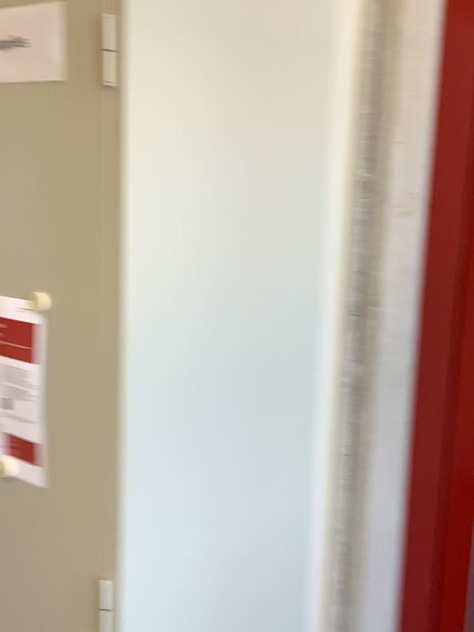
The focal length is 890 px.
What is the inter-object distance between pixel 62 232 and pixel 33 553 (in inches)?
20.4

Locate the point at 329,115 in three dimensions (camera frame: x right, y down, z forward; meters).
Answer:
(0.16, -0.34, 1.54)

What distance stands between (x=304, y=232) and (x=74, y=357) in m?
0.51

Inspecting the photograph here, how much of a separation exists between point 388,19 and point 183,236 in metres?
0.54

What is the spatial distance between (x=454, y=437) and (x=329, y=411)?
0.22 m

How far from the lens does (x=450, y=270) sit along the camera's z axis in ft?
5.03

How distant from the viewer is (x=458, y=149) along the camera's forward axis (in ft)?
4.91

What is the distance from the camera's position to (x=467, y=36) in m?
1.46

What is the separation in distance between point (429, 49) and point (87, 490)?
917 mm

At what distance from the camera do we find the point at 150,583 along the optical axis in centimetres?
139

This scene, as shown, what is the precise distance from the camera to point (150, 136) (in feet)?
4.00

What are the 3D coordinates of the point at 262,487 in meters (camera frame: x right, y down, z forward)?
(0.05, 0.31, 1.60)

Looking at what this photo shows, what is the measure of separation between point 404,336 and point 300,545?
456mm

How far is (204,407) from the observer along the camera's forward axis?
56.4 inches

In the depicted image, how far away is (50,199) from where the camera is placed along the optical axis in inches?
49.2

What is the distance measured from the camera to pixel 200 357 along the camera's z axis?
4.59 ft

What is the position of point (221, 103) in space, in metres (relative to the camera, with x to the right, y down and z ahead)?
(-0.02, -0.32, 1.32)

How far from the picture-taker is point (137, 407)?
1300 millimetres
